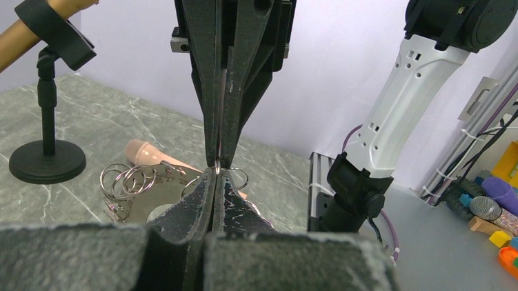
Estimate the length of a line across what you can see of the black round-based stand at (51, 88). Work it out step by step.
True size: about 24.9 cm
Edge pixels: (48, 183), (55, 12)
Apparent size = sqrt((55 - 48)^2 + (183 - 12)^2) = 171 px
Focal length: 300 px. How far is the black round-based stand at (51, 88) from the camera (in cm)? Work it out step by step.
Distance from the camera = focal length * true size / apparent size = 300 * 24.9 / 171 = 43.7 cm
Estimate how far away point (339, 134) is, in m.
0.75
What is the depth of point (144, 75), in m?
0.83
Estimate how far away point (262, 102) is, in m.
0.77
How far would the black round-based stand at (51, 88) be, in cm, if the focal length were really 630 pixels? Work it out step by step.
Distance from the camera = focal length * true size / apparent size = 630 * 24.9 / 171 = 91.7 cm
